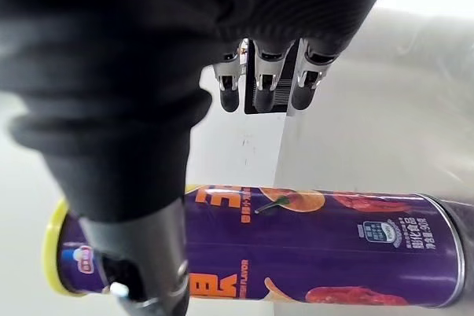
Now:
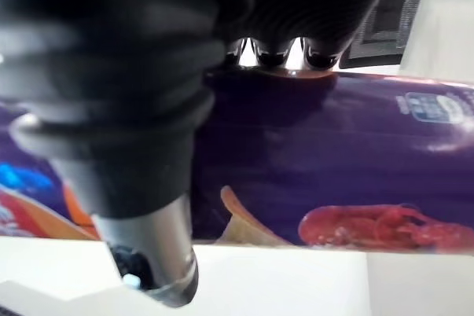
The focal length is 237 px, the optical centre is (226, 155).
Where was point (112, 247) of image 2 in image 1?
on the gripper
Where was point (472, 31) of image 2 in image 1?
[321, 101]
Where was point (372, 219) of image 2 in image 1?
moved
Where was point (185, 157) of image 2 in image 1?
on the gripper
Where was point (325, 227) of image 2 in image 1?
moved
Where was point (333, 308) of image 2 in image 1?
out of view
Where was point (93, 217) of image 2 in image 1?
on the gripper
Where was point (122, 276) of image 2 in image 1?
on the gripper
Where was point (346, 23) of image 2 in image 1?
on the gripper
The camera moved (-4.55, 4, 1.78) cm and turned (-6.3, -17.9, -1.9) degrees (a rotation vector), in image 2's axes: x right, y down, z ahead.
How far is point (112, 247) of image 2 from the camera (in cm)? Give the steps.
Same point in image 1: it moves with the camera, so can't triangulate
Depth by eye ≈ 6.7 cm
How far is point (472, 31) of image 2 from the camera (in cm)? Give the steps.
Same point in image 1: (321, 101)
Lens distortion: too large to triangulate
Depth by eye ≈ 30.2 cm
